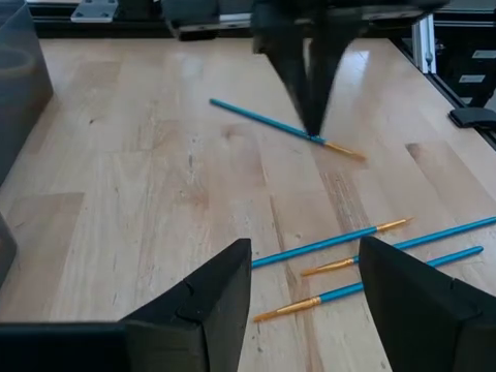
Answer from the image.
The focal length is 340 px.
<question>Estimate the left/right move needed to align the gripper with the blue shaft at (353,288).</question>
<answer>4.1 centimeters to the right</answer>
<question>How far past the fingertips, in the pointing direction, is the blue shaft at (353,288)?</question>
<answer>8.2 centimeters</answer>
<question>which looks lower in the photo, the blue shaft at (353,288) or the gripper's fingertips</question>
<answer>the blue shaft at (353,288)</answer>
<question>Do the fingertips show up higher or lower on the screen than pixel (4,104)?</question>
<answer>lower</answer>
